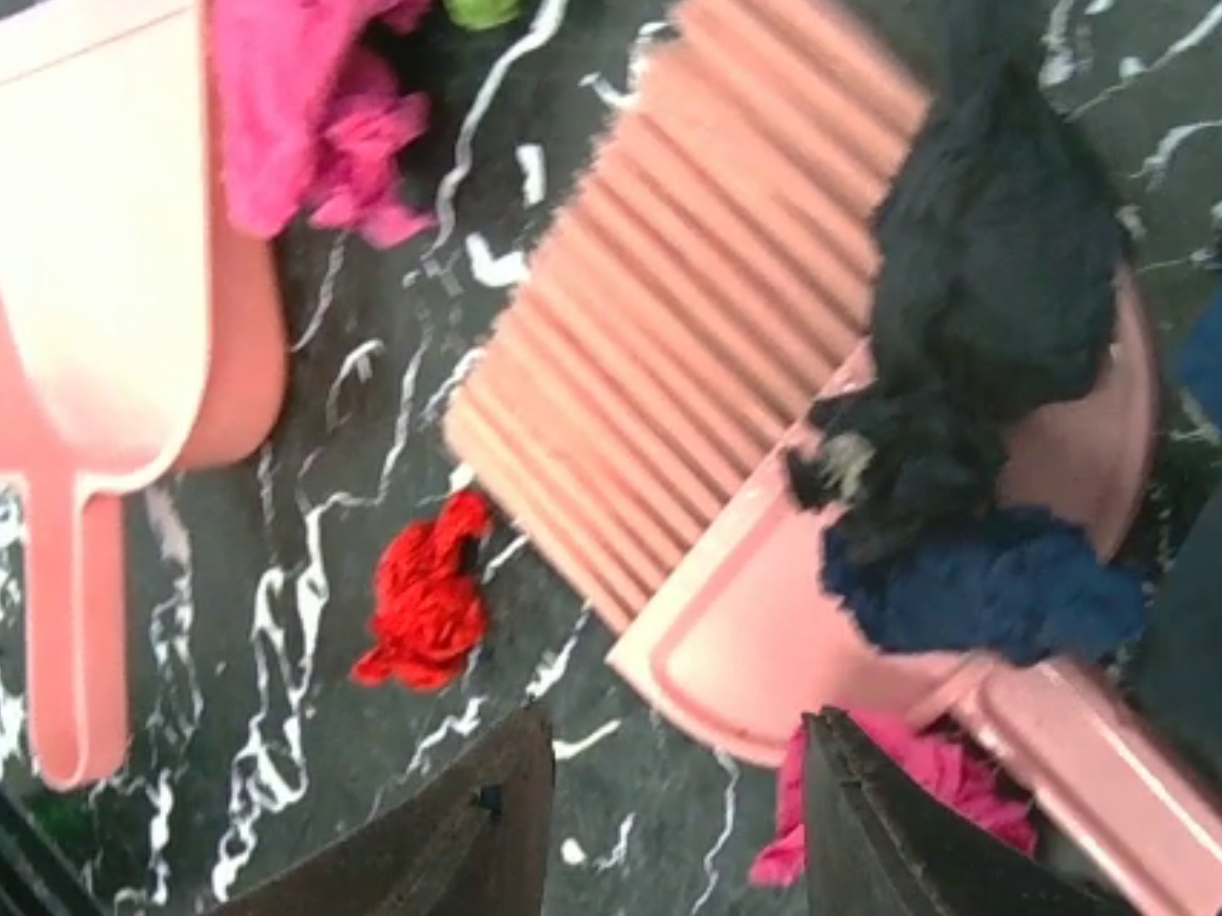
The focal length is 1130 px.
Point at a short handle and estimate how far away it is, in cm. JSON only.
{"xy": [70, 530], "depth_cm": 29.3}
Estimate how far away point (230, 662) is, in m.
0.322
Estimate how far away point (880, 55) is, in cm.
16.9
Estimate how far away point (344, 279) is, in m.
0.257
